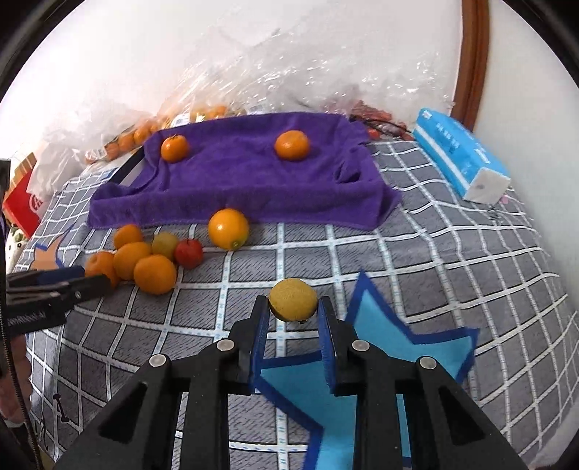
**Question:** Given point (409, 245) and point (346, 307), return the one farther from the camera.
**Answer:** Point (409, 245) is further away.

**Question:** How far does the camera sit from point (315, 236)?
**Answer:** Approximately 18.9 cm.

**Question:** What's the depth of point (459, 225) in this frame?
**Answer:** Point (459, 225) sits about 17.7 cm away.

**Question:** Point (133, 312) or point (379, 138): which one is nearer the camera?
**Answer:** Point (133, 312) is closer to the camera.

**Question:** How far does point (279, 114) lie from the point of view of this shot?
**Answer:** 31.4 cm or so.

